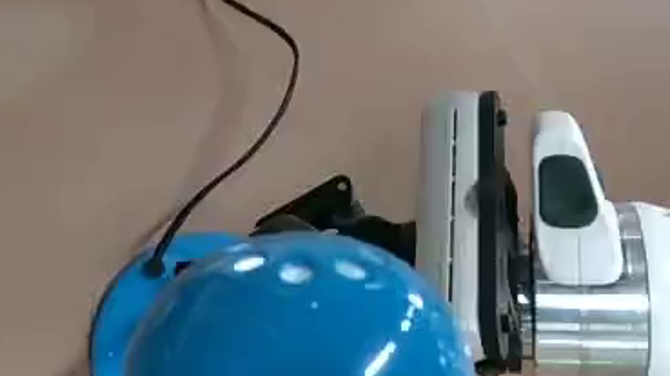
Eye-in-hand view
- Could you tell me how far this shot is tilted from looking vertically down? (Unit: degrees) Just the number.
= 36
